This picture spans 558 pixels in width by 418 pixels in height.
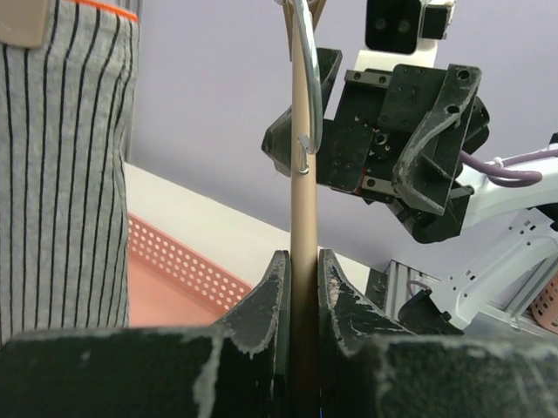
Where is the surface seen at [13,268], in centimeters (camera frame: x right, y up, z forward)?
(-12.8, -2.9, 19.3)

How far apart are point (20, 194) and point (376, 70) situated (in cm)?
24.0

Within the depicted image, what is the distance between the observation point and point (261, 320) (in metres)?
0.085

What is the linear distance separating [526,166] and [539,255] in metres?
0.145

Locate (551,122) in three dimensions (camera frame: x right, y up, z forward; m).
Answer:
(0.501, 0.160, 0.646)

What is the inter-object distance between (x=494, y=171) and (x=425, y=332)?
0.258 metres

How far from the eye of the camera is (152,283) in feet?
2.085

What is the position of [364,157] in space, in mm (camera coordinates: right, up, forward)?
(62, 37, 268)

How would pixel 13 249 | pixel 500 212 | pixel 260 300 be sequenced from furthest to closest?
pixel 500 212 → pixel 13 249 → pixel 260 300

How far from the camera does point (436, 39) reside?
0.898ft

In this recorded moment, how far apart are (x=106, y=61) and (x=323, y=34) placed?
652mm

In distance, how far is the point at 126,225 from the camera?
21.3 cm

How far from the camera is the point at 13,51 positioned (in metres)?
0.151

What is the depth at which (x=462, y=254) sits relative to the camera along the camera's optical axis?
82.0cm

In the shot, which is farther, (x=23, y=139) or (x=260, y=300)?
(x=23, y=139)

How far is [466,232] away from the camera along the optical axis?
794 mm

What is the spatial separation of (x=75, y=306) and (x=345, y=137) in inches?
7.95

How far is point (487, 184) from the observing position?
38.1cm

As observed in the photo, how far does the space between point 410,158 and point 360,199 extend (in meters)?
0.672

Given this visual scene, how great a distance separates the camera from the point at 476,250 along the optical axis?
0.802 m

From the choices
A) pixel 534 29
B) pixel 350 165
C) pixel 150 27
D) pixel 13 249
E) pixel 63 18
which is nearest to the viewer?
pixel 63 18

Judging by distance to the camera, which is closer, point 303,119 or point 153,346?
point 153,346

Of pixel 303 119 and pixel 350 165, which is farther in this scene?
pixel 350 165
